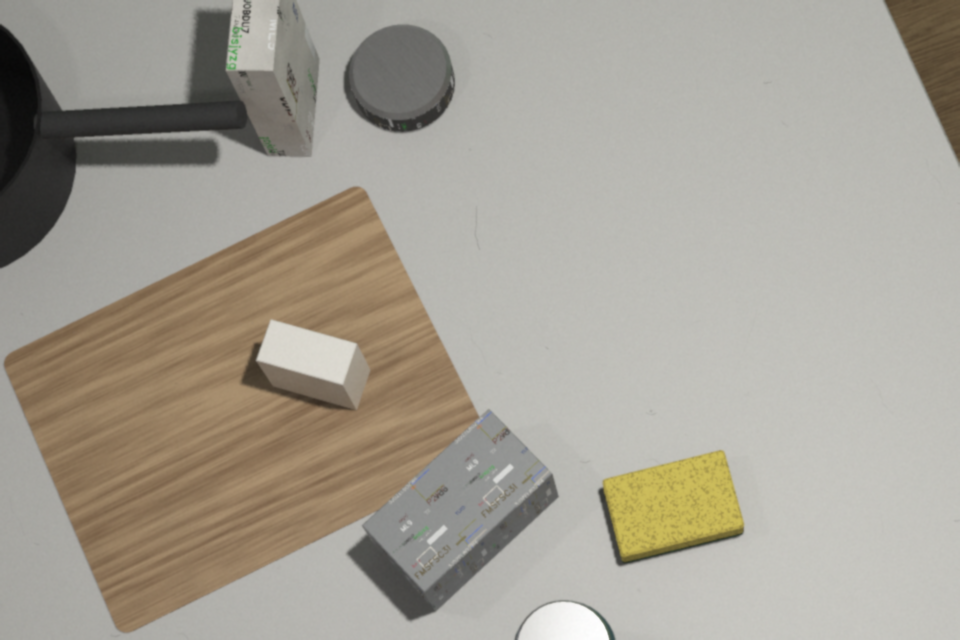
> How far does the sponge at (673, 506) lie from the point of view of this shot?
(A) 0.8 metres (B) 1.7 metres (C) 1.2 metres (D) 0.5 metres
B
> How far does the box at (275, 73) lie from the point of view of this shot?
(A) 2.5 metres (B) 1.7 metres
B
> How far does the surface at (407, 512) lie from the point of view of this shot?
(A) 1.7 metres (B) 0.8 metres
A
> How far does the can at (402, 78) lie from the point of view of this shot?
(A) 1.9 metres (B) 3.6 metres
A
